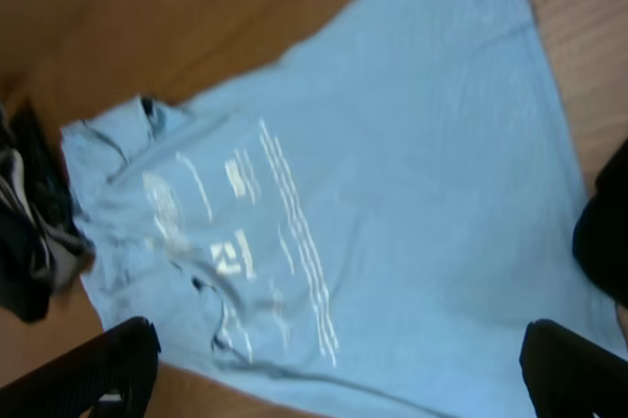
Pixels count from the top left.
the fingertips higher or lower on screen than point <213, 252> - Lower.
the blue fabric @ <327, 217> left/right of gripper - Left.
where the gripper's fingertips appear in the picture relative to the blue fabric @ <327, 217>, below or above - Below.
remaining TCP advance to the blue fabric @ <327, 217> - 28.1 cm.
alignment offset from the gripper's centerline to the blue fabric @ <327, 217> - 1.4 cm to the left / 11.8 cm down.
